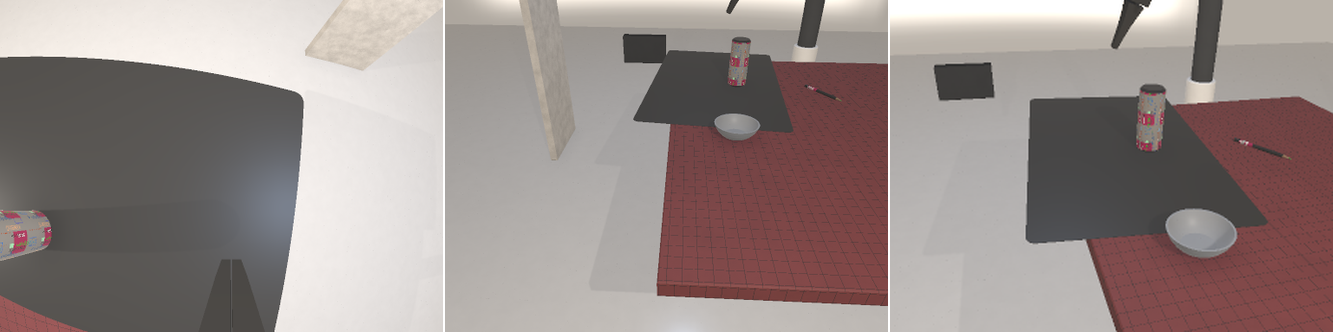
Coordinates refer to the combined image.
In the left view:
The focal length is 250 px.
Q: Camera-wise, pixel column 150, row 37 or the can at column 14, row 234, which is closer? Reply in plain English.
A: Should be the can at column 14, row 234.
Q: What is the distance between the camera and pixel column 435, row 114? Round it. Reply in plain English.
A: Depth: 140 cm.
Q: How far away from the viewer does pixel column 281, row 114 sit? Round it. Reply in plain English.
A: About 33 cm from the camera.
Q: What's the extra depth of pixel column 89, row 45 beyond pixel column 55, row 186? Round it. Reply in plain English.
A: Something like 87 cm.
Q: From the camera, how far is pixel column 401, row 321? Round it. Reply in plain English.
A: About 112 cm from the camera.
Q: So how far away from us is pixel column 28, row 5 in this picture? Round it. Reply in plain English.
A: Pixel column 28, row 5 sits about 114 cm away.
